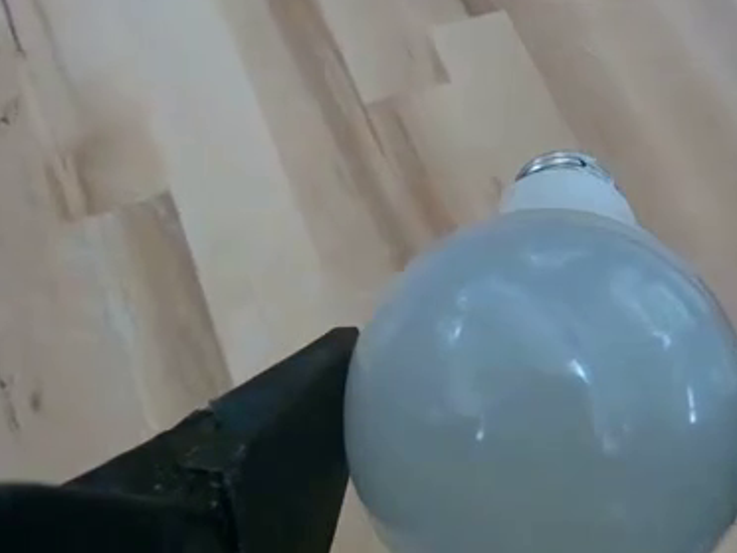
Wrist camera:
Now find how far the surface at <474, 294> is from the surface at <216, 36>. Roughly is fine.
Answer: approximately 27 cm
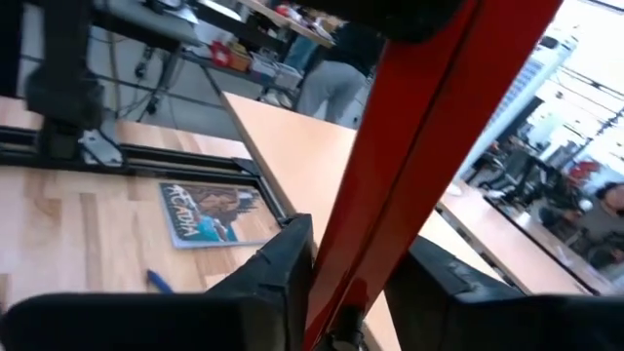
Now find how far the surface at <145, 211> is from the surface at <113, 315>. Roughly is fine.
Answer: approximately 57 cm
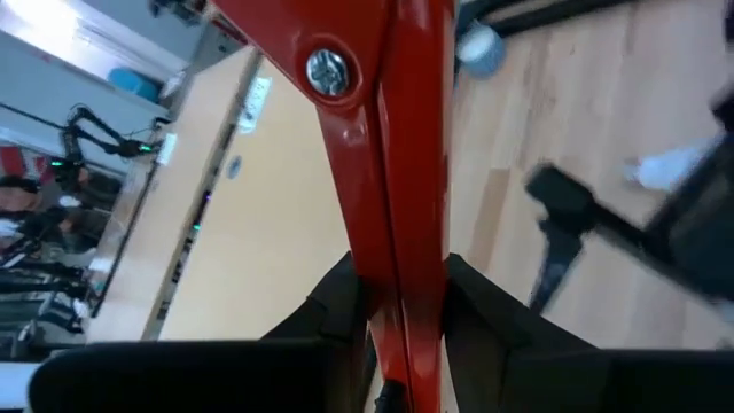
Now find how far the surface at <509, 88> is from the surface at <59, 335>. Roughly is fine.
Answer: approximately 321 cm
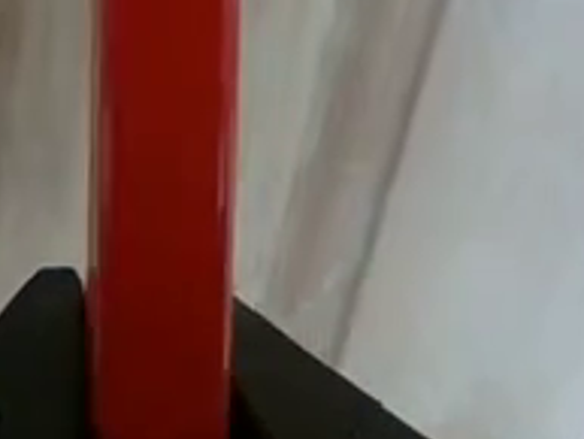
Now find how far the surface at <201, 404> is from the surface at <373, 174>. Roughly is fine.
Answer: approximately 9 cm
